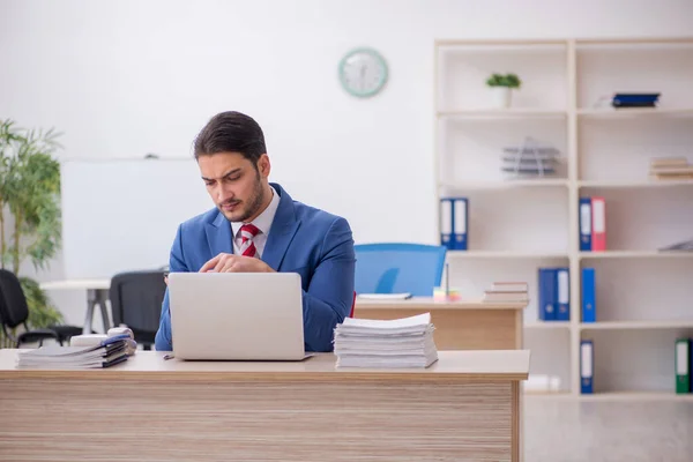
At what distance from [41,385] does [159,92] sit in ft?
15.1

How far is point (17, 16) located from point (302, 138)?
2150 millimetres

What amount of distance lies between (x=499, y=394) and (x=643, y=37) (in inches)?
187

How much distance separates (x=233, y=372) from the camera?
2.71 metres

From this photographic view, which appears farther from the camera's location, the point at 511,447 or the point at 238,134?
the point at 238,134

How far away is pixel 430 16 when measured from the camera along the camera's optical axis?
7055 mm

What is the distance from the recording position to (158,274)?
5.81 metres

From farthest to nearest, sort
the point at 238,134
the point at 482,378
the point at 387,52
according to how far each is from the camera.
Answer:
the point at 387,52 → the point at 238,134 → the point at 482,378

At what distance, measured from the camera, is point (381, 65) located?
7.05 m

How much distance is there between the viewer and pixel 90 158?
7207 millimetres

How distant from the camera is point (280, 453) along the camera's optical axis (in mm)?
2742

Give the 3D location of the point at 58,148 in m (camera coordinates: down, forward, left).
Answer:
(-0.56, 7.31, 1.97)

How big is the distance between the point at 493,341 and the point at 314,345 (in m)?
2.04

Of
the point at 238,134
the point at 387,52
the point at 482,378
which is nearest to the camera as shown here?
the point at 482,378

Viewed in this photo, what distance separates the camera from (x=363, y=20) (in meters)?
7.09

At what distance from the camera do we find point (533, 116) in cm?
705

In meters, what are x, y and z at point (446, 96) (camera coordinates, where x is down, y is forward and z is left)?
(-0.90, 7.12, -0.66)

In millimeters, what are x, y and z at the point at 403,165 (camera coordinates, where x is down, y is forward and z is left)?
(-434, 7113, -380)

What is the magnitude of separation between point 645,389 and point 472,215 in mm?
1613

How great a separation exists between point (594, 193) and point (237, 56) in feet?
8.39

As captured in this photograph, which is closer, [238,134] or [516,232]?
[238,134]

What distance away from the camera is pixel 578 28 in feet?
23.1
